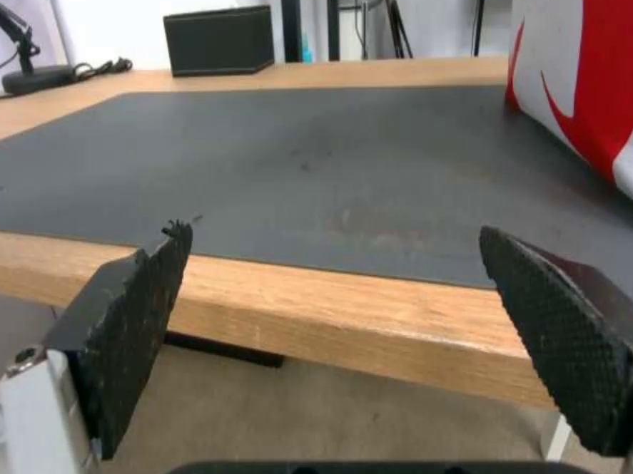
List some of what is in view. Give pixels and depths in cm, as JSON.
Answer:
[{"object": "black tissue box", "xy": [219, 40], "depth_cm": 70.7}]

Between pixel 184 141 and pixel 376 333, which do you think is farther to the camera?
pixel 184 141

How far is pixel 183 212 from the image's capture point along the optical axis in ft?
0.908

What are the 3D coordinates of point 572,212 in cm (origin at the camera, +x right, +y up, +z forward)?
(17.1, 1.2, 23.4)

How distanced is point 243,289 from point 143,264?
0.372 ft

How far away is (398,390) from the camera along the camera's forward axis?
3.607 feet

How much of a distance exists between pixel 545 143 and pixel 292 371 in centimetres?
99.7

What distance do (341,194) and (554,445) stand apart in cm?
96.8

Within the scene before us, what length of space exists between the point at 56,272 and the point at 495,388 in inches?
10.72

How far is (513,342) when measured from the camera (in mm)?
166

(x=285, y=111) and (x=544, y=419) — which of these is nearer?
(x=285, y=111)

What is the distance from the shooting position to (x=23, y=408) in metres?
0.062

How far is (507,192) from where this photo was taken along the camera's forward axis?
0.853 ft

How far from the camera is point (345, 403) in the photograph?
3.531 ft

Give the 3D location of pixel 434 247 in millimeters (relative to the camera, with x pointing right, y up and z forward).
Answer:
(73, -5, 218)

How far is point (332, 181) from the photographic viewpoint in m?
0.298

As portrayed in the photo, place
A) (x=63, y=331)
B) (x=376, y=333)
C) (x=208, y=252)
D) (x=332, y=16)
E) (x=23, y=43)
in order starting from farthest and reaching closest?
(x=332, y=16) > (x=23, y=43) > (x=208, y=252) > (x=376, y=333) > (x=63, y=331)

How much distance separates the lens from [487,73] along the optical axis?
0.550 meters
